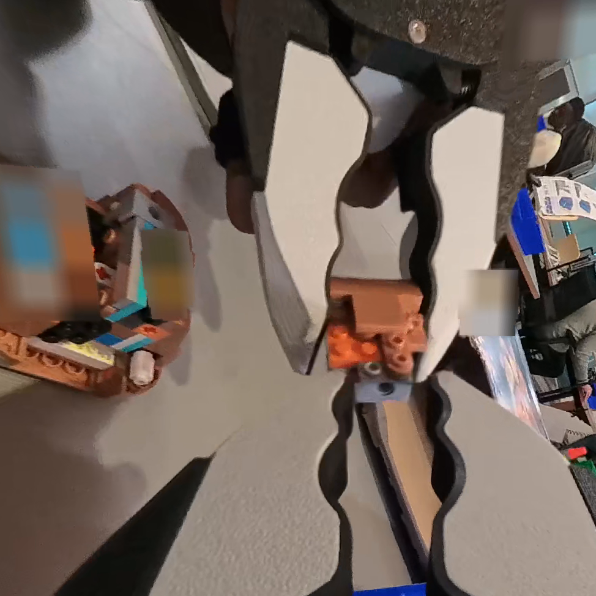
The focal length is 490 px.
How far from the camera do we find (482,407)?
10.4 centimetres

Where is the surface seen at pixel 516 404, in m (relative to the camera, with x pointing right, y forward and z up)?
(0.232, 0.482, -0.113)

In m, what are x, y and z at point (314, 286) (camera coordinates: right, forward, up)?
(0.006, 0.156, 0.002)

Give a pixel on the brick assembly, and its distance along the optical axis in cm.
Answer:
(374, 325), 15.0 cm

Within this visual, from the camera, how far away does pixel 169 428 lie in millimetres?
228

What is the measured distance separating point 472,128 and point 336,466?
12.4cm

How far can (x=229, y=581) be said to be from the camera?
6.7cm

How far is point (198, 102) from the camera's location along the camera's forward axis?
34.4 centimetres

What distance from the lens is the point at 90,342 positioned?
7.72 inches

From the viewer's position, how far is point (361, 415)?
36.9cm

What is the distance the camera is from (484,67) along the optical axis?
168 millimetres

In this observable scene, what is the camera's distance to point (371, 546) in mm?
314

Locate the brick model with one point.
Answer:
(71, 293)
